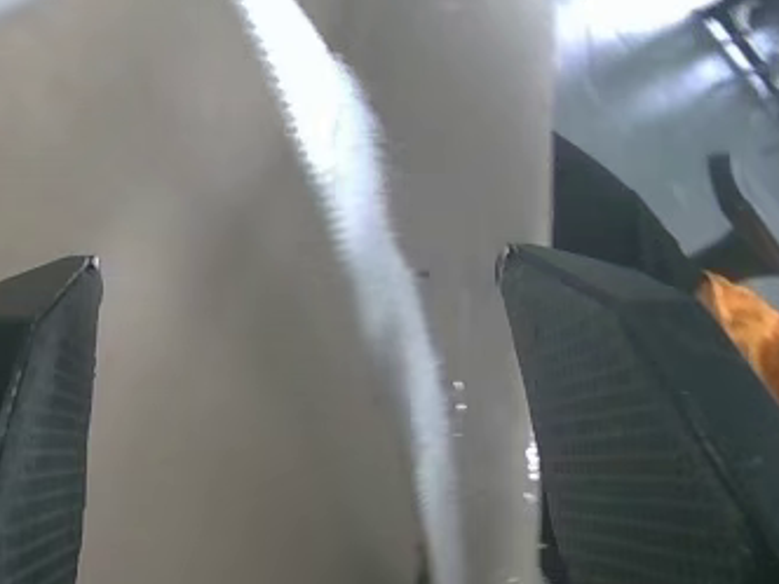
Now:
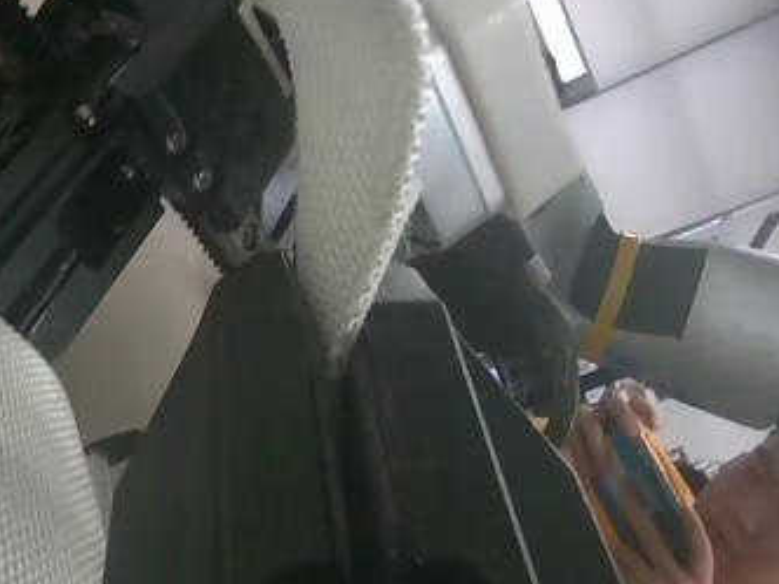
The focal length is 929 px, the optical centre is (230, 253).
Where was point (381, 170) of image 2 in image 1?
moved
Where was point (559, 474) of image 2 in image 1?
on the gripper
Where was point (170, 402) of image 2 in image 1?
on the gripper
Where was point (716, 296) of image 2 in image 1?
out of view
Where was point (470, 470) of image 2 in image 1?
on the gripper
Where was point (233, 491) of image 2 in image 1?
on the gripper
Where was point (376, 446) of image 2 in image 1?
on the gripper
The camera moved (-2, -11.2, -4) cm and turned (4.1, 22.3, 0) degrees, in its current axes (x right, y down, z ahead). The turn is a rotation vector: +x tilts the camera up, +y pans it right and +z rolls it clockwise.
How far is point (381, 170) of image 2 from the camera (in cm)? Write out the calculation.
Match in image 1: it moved, so can't triangulate
Depth ~ 7.0 cm
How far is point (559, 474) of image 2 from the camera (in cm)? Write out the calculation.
Match in image 1: it moves with the camera, so can't triangulate
Depth ~ 6.4 cm
